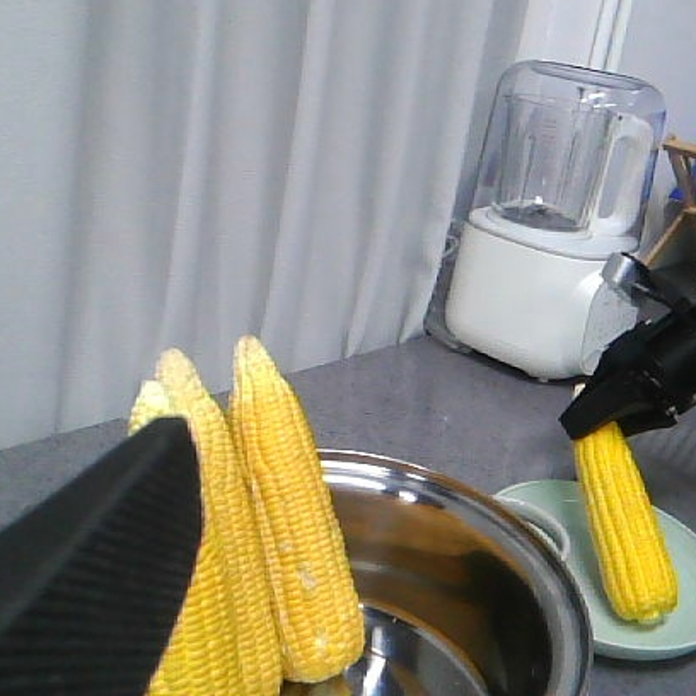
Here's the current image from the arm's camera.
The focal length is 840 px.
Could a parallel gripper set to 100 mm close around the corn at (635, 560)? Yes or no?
yes

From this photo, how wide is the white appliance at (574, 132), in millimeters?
approximately 212 mm

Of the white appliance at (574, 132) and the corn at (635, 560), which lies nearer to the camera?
the corn

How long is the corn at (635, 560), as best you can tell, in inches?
approximately 5.5 in

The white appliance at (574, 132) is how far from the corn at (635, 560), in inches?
approximately 21.0 in

